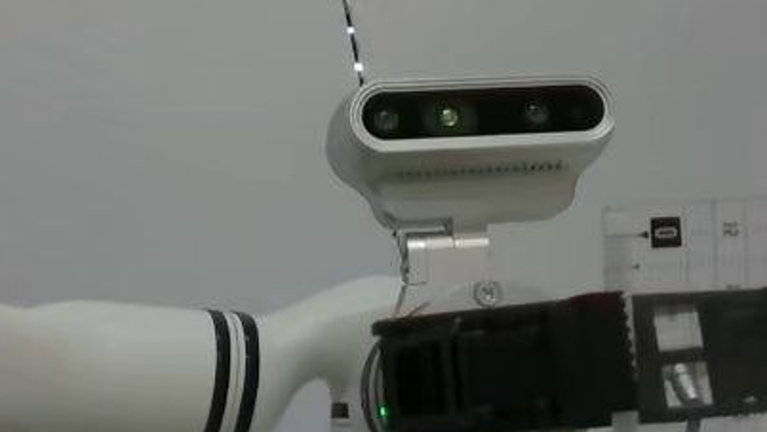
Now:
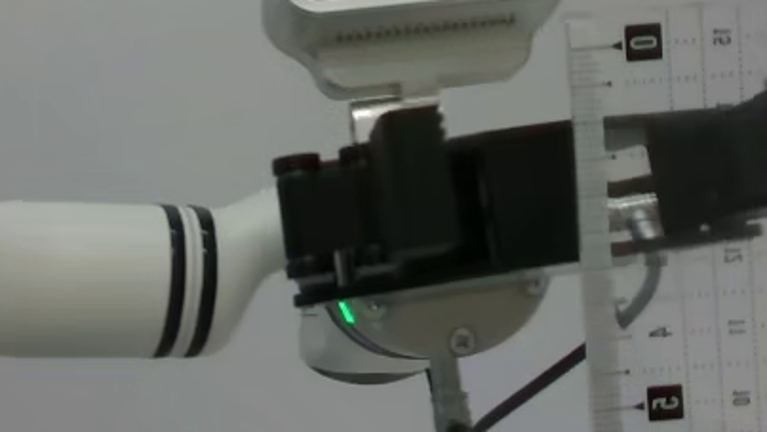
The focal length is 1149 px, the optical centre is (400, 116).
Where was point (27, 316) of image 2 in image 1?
[83, 416]
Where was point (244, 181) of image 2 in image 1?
[276, 282]
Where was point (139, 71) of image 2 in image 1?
[183, 170]
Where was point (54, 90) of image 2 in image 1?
[100, 184]
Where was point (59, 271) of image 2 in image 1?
[116, 373]
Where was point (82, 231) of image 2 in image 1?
[139, 335]
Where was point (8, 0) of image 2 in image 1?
[63, 96]
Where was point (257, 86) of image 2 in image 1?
[294, 190]
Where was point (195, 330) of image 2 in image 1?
out of view
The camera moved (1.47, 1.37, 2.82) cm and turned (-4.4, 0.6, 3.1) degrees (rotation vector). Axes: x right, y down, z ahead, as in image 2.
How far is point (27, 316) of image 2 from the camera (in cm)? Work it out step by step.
Match in image 1: (83, 416)
Lens distortion: small
With the camera's turn undone = (83, 416) rotated by (4.4, -0.6, -3.1) degrees = (90, 341)
Shift in x = 90 − 27 = 63 px
Pixels from centre = 90 − 400 = -310 px
Depth = (focal length × move right − pixels from centre × move ahead) / shift = (1149 × 1.47 − (-310) × 2.82) / 63 = (1689.03 − (-874.2)) / 63 = 2563.23 / 63 = 40.7 cm
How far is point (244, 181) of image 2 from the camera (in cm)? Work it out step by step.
Match in image 1: (276, 282)
Lens distortion: small
With the camera's turn undone = (276, 282) rotated by (4.4, -0.6, -3.1) degrees = (272, 200)
Shift in x = 272 − 244 = 28 px
Pixels from centre = 272 − 400 = -128 px
Depth = (focal length × move right − pixels from centre × move ahead) / shift = (1149 × 1.47 − (-128) × 2.82) / 28 = (1689.03 − (-360.96)) / 28 = 2049.99 / 28 = 73.2 cm
